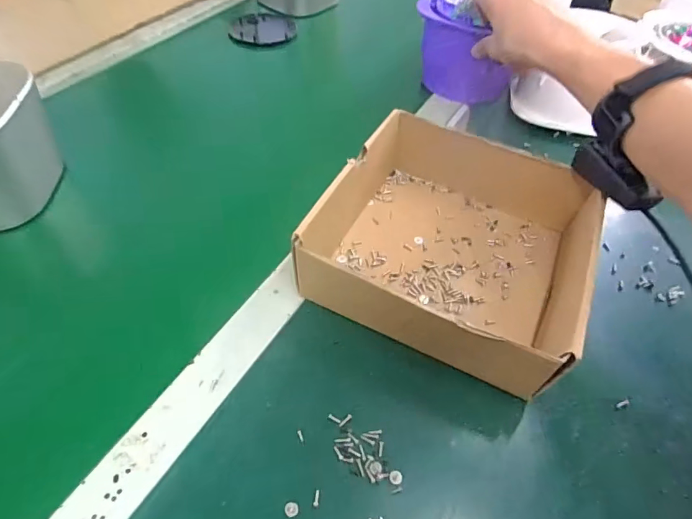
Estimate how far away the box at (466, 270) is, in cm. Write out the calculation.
Edges: (301, 221), (583, 353)
Actual size ≈ 26.5 cm
Size in pixels = √((583 - 301)² + (353 - 221)²) = 311 px
Focal length ≈ 450 px
Depth = focal length · actual size / size in pixels = 450 · 26.5 / 311 = 38.3 cm
